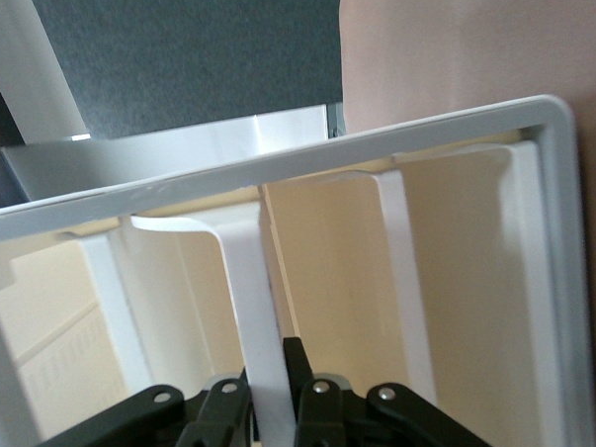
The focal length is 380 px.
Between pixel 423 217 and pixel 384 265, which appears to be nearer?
pixel 384 265

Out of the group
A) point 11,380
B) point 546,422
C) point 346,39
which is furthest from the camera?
point 346,39

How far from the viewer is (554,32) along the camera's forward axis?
0.18m

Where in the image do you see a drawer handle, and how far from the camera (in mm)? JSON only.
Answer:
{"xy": [254, 323], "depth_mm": 123}

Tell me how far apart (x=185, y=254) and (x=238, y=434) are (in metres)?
0.14

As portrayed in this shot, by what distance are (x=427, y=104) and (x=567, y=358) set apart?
220 millimetres

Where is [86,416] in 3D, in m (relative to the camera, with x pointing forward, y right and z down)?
(0.230, -0.128, 0.117)

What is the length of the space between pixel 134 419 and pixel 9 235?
107 mm

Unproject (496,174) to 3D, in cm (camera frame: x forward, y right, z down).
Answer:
(19.8, 10.4, -2.6)

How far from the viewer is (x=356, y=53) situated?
50.0cm

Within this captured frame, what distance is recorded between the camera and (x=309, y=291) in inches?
10.19

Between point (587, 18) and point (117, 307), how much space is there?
24.3 centimetres

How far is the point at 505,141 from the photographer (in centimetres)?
18.1

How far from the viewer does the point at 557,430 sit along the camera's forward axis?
20.3 cm

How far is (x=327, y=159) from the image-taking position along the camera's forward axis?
164mm

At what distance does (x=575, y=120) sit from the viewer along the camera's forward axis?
17.9 cm

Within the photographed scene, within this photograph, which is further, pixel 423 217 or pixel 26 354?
pixel 423 217

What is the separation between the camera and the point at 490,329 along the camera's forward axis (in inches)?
9.78
